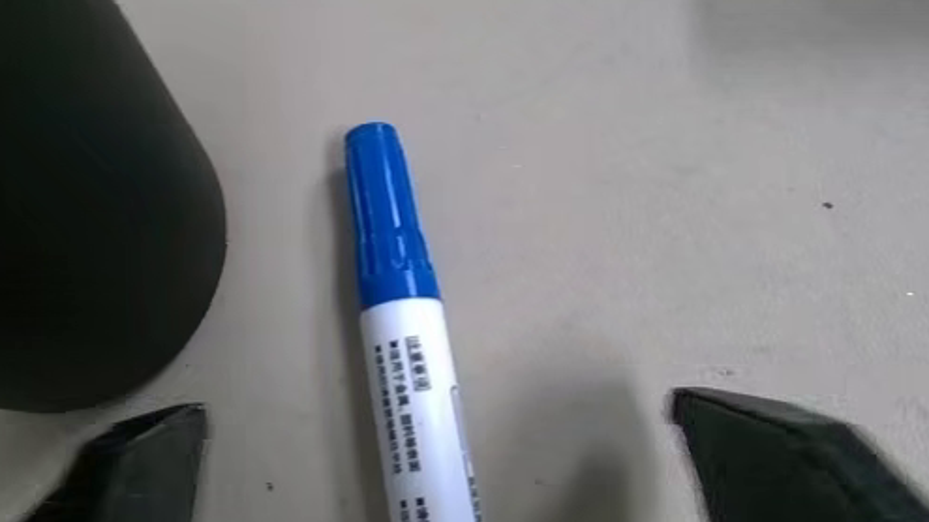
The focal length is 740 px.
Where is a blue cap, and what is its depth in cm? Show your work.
Position in the image: (391, 222)
Edge pixels: (352, 218), (415, 208)
Size in pixels = sqrt((415 - 352)^2 + (218 - 208)^2) = 64 px
True size ≈ 1.1 cm
Depth = focal length * true size / size in pixels = 740 * 1.1 / 64 = 12.7 cm
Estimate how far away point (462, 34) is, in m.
0.136
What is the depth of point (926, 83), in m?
0.124
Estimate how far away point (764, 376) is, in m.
0.117
